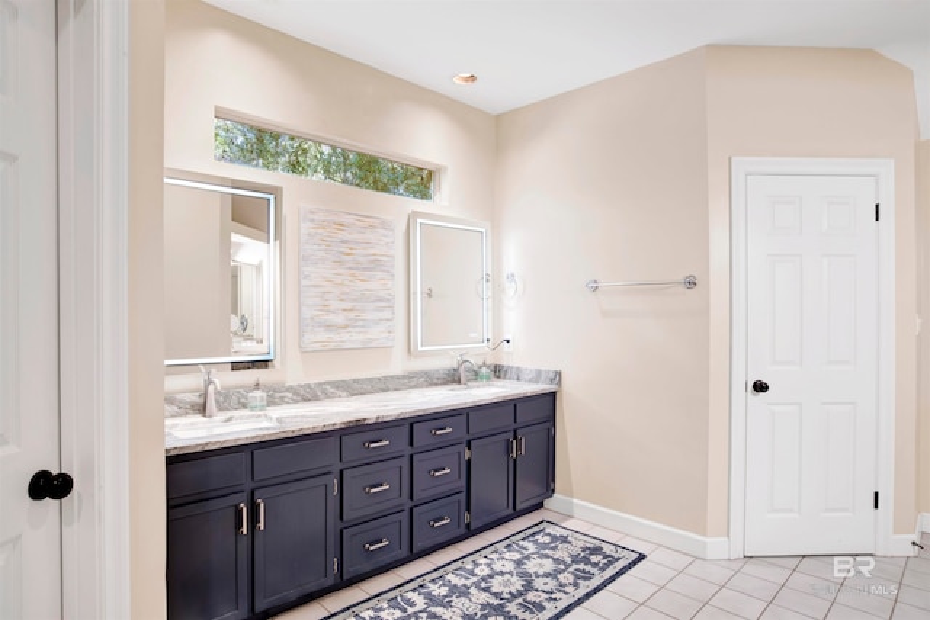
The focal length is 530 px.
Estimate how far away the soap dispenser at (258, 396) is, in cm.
251.2
